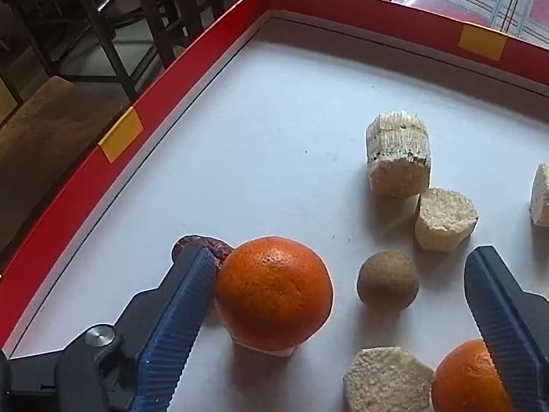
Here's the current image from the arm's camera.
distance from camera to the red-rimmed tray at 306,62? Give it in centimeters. 23.9 cm
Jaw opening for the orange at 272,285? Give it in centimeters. 3.3 cm
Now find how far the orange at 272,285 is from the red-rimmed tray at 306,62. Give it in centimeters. 15.5 cm
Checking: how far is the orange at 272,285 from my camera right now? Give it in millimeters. 109 mm
